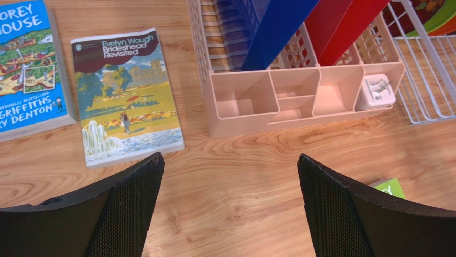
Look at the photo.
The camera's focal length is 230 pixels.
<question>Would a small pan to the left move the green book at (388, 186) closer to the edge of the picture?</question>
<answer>Yes.</answer>
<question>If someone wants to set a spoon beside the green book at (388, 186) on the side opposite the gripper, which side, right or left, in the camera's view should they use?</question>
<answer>Right.</answer>
